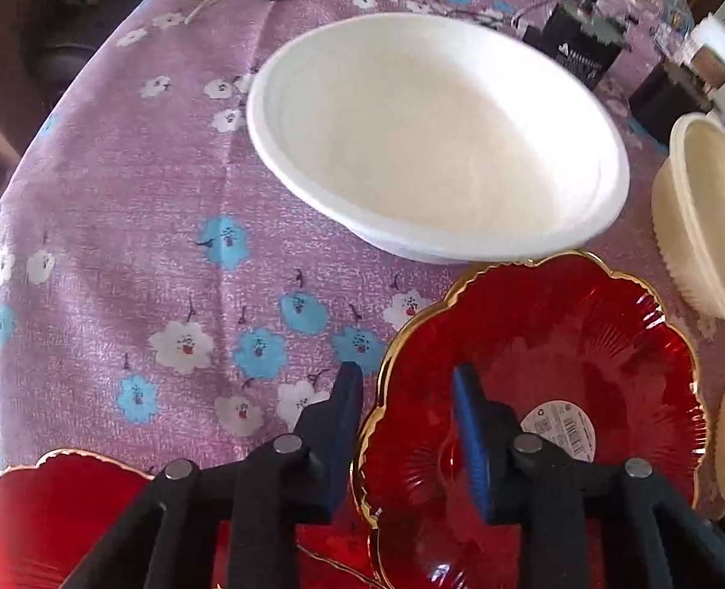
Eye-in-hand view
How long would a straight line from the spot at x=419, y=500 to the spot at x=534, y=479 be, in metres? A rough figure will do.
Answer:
0.06 metres.
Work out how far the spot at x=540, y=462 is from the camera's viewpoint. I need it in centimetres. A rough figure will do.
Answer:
7 centimetres.
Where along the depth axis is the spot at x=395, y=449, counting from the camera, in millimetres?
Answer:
113 millimetres.
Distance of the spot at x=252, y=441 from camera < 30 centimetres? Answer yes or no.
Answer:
Yes.
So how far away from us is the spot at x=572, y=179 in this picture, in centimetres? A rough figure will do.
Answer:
13 centimetres.
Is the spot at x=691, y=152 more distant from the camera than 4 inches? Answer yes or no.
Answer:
Yes.
